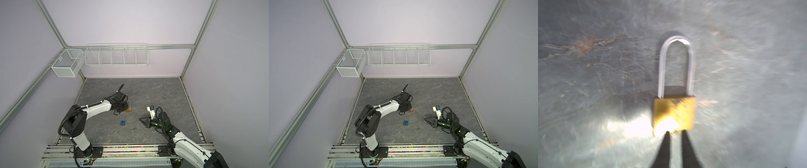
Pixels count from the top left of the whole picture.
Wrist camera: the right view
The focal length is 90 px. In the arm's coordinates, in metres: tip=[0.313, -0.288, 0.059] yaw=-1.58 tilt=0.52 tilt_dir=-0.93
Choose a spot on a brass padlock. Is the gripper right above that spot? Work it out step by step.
Brass padlock: at (674, 113)
Going straight down, the gripper lands at: (664, 122)
Offset right in the picture ≈ 0.013 m
Offset up in the picture ≈ 0.009 m
Picture right, in the arm's axes = (cos(yaw), sin(yaw)) = (cos(-1.58), sin(-1.58)) = (-0.009, -1.000)
Picture up, in the arm's axes = (-sin(yaw), cos(yaw)) = (1.000, -0.009)
Move = offset right * picture right + offset up * picture up = 0.013 * (-0.009, -1.000) + 0.009 * (1.000, -0.009) = (0.009, -0.013) m
Goal = tip + move = (0.313, -0.288) + (0.009, -0.013) = (0.322, -0.301) m
Length of the move = sqrt(0.009^2 + (-0.013)^2) = 0.016 m
Lined up (within 0.02 m)? 0.016 < 0.02, so yes
